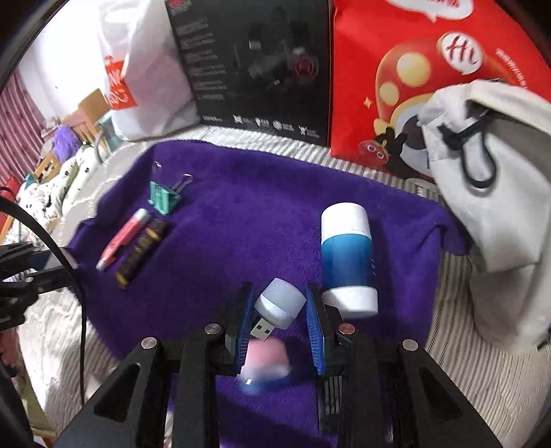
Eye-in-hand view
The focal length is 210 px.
The pink-and-blue case at (265,365) is at a depth of 108 mm.
The blue-and-white tube at (348,255) appears at a camera distance of 124 mm.
The z-distance from the camera to point (292,347) is 128 mm.
Seen from the camera, of point (443,202) and the USB light at (280,307) the further one is point (443,202).
